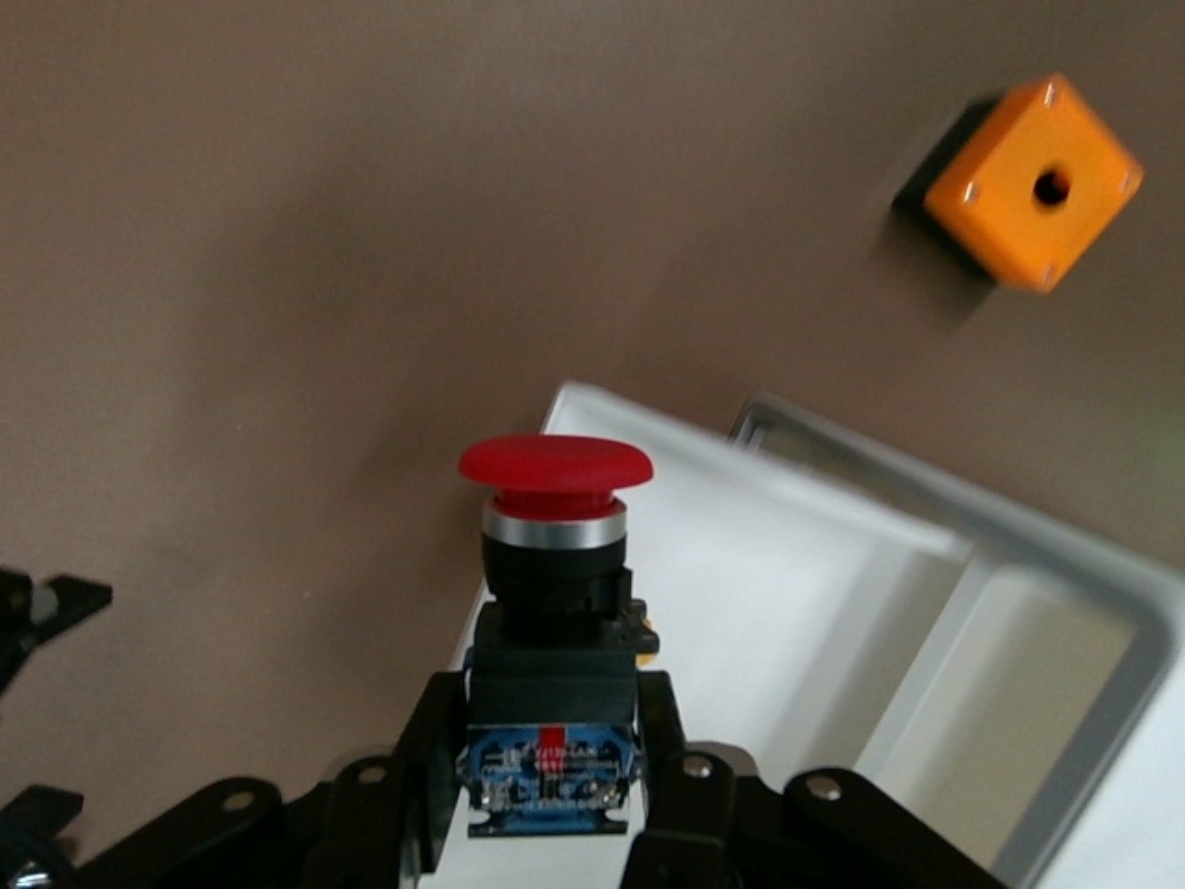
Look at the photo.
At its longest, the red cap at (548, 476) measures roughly 0.034m.
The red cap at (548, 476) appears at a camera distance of 0.132m.
